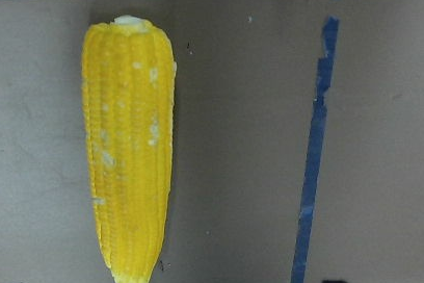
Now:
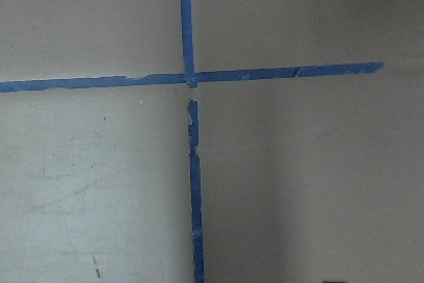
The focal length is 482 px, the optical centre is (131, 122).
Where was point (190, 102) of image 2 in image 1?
[328, 21]
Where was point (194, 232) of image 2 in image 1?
[303, 209]
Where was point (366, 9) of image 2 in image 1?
out of view
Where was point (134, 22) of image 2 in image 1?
out of view
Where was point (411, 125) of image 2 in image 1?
out of view
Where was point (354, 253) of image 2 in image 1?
out of view
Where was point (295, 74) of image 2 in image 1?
out of view
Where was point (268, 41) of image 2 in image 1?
out of view
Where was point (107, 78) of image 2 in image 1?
out of view
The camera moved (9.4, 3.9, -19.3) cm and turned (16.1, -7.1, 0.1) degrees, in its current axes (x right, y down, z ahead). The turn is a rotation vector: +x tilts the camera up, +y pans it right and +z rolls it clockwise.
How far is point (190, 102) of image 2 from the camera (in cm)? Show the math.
In image 1: (328, 21)
Lens distortion: small
With the camera's turn undone = (328, 21) rotated by (-16.1, 7.1, -0.1) degrees = (397, 156)
Shift in x = 397 − 190 = 207 px
Pixels from centre = 397 − 131 = 266 px
Depth = (focal length × move right − pixels from centre × move ahead) / shift = (482 × 9.4 − 266 × (-19.3)) / 207 = (4530.8 − (-5133.8)) / 207 = 9664.6 / 207 = 46.7 cm
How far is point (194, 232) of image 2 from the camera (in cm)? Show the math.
In image 1: (303, 209)
Lens distortion: small
With the camera's turn undone = (303, 209) rotated by (-16.1, 7.1, -0.1) degrees = (396, 370)
Shift in x = 396 − 194 = 202 px
Pixels from centre = 396 − 131 = 265 px
Depth = (focal length × move right − pixels from centre × move ahead) / shift = (482 × 9.4 − 265 × (-19.3)) / 202 = (4530.8 − (-5114.5)) / 202 = 9645.3 / 202 = 47.7 cm
